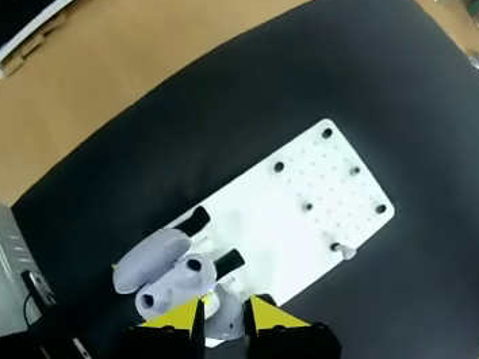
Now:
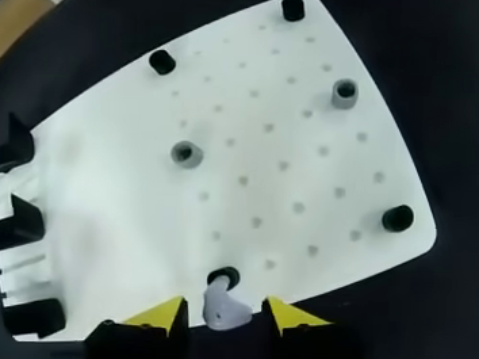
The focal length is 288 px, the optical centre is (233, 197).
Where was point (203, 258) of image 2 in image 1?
[324, 243]
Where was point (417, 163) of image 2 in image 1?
[382, 187]
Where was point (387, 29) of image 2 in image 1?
[361, 130]
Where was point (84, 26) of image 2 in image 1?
[187, 134]
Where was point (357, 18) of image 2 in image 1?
[348, 127]
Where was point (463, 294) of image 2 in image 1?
[411, 227]
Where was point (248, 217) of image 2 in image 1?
[335, 223]
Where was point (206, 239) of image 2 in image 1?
[323, 236]
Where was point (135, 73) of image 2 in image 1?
[261, 171]
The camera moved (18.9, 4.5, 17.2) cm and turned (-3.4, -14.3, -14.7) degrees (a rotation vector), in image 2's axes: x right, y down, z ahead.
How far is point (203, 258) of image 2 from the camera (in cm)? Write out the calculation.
Match in image 1: (324, 243)
Lens distortion: small
With the camera's turn undone = (324, 243) rotated by (3.4, 14.3, 14.7) degrees = (395, 264)
Shift in x = 395 - 203 = 192 px
Pixels from centre = 395 - 233 = 162 px
Depth = (focal length * move right - pixels from centre * move ahead) / shift = (288 * 18.9 - 162 * 17.2) / 192 = (5443.2 - 2786.4) / 192 = 2656.8 / 192 = 13.8 cm
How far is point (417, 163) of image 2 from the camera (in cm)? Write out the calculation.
Match in image 1: (382, 187)
Lens distortion: too large to triangulate
Estimated depth ~ 11.9 cm
